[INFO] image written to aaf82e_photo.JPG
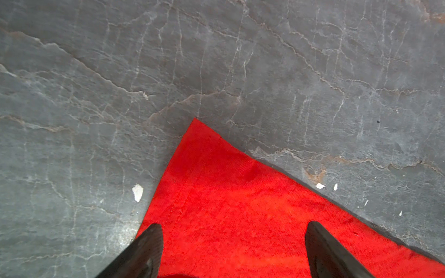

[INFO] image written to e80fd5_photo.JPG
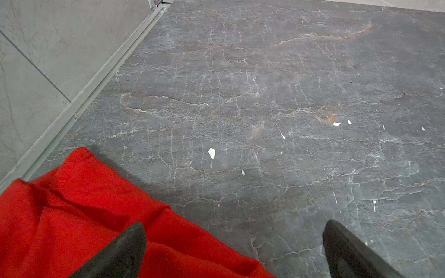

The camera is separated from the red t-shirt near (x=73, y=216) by 13.0 centimeters.
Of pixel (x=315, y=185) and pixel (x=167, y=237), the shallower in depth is pixel (x=167, y=237).
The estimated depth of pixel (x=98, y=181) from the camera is 14.9 centimeters.
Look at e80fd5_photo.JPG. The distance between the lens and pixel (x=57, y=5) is 24.3 centimeters.
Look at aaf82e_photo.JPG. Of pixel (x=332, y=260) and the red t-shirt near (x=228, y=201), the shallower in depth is pixel (x=332, y=260).
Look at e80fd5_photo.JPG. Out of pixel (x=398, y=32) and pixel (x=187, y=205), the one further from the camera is pixel (x=398, y=32).
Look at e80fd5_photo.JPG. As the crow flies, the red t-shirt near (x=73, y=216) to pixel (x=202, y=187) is 8.6 centimeters.
